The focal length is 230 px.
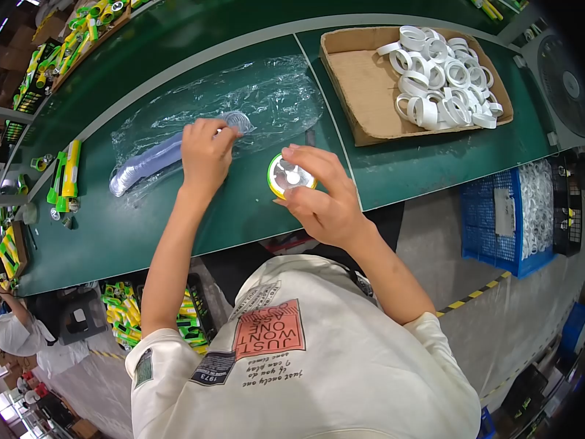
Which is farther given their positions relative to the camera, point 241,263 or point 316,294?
point 241,263

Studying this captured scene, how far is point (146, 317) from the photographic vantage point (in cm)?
28.7

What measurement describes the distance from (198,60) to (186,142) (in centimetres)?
25.5

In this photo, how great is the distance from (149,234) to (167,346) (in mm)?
262

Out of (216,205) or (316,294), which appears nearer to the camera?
(316,294)

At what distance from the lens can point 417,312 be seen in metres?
0.318

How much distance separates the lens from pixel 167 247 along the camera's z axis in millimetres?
306

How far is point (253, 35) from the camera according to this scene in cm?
36.3

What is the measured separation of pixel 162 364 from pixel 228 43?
1.959 ft

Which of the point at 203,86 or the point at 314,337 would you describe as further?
the point at 203,86

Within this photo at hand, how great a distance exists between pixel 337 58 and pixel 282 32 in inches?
5.47

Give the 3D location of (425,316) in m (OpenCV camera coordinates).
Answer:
(0.226, 0.157, 0.301)

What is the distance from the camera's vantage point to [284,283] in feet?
1.399

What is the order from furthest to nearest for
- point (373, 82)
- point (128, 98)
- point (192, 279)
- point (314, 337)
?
point (192, 279)
point (128, 98)
point (373, 82)
point (314, 337)

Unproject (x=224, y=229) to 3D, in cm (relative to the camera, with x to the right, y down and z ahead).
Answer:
(-12.3, 1.8, 39.6)

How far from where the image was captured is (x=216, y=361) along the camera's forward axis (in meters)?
0.237

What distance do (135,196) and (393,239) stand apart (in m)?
0.639

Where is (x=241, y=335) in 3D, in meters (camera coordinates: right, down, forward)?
(-0.069, 0.165, 0.283)

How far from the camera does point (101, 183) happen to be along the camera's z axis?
0.407 metres

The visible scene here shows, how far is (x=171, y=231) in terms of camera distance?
1.013 ft

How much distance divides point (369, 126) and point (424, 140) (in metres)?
0.120

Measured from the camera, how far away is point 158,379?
0.191 m

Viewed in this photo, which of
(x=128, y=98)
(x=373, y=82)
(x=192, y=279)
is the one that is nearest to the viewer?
(x=373, y=82)
